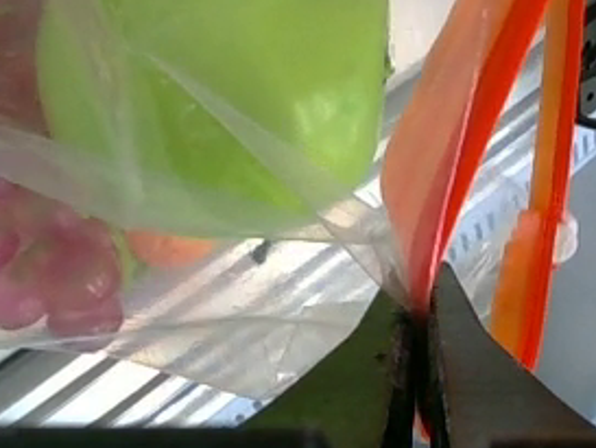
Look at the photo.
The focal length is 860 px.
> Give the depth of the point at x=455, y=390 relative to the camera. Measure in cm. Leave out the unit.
8.7
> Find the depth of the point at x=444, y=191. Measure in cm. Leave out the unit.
12.5
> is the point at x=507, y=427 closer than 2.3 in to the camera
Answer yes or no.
No
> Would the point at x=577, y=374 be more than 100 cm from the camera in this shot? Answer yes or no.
No
